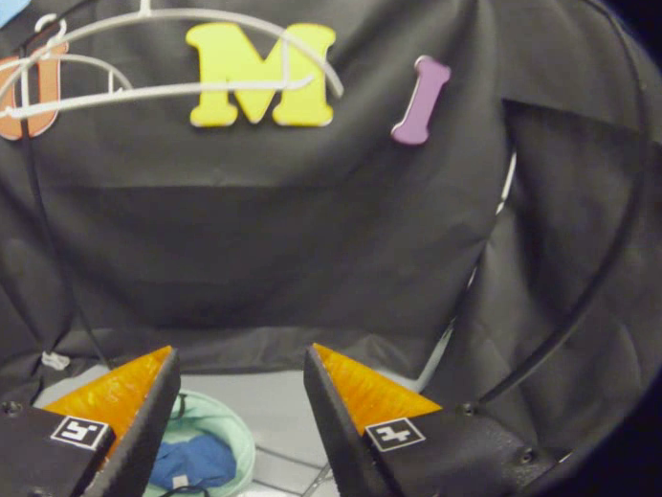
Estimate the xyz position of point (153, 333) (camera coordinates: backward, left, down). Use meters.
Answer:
(-0.916, 0.606, 0.359)

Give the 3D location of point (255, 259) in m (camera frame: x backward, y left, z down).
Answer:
(-0.851, 0.212, 0.035)

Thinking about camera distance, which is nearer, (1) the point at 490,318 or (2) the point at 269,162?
(2) the point at 269,162

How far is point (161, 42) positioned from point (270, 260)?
72.6cm

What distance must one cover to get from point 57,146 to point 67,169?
76 mm

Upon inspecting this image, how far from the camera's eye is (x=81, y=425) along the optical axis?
48 mm

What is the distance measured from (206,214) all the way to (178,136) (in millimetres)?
241

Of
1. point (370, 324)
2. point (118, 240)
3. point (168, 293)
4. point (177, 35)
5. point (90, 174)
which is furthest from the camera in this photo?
point (370, 324)

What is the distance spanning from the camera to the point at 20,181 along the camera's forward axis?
44.7 centimetres

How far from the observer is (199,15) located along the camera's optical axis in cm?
46.1

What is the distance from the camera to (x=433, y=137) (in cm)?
78.5

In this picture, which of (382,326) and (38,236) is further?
(382,326)

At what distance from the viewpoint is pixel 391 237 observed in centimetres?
92.4

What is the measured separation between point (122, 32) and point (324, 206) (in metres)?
0.736

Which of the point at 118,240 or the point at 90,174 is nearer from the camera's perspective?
the point at 90,174

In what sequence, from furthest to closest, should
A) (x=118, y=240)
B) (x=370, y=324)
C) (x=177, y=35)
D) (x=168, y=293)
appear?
(x=370, y=324) → (x=168, y=293) → (x=118, y=240) → (x=177, y=35)

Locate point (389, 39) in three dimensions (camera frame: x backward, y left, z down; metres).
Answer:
(-0.607, -0.200, -0.583)

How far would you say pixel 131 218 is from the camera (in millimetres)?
670

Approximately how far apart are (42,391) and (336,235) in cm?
132.1

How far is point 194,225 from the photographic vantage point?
2.427 ft

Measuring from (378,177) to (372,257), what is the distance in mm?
278

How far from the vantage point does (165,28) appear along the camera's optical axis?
17.83 inches

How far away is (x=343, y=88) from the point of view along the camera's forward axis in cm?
65.5
